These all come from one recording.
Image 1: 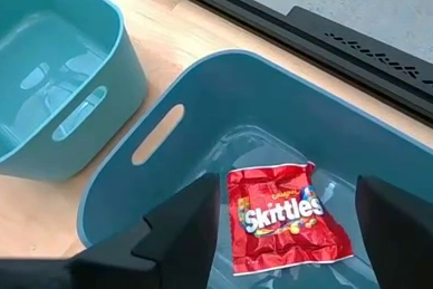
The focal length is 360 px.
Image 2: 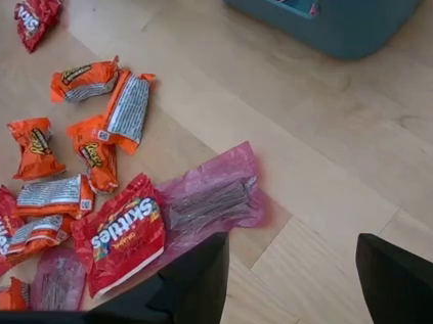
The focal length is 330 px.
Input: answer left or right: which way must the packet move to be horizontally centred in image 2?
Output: Right.
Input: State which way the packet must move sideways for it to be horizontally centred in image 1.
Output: Left.
